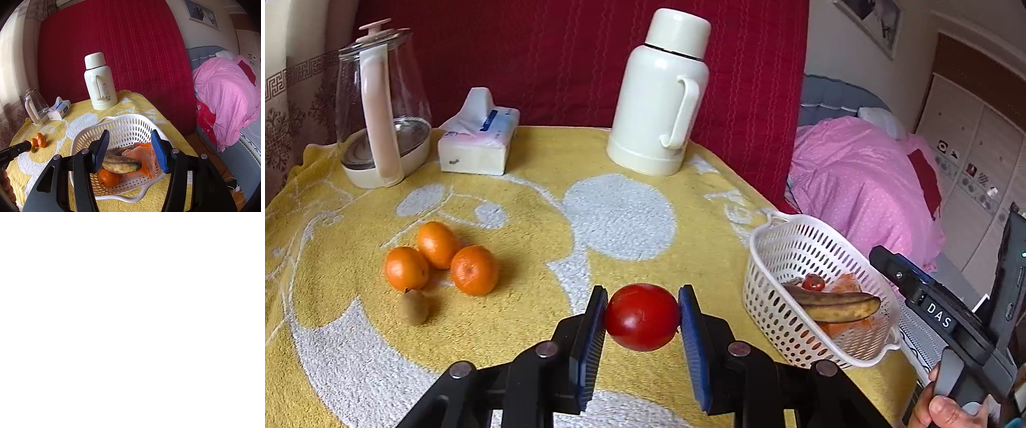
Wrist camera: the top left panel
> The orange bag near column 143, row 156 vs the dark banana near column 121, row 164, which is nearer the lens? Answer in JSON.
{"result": "dark banana"}
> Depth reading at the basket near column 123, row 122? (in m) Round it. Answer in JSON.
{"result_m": 0.24}
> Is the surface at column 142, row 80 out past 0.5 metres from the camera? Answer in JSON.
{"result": true}
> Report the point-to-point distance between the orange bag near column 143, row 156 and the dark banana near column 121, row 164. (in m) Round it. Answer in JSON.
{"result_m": 0.04}
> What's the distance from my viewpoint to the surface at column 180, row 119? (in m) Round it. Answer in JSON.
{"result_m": 1.02}
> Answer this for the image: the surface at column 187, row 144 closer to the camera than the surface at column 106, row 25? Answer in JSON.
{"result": true}
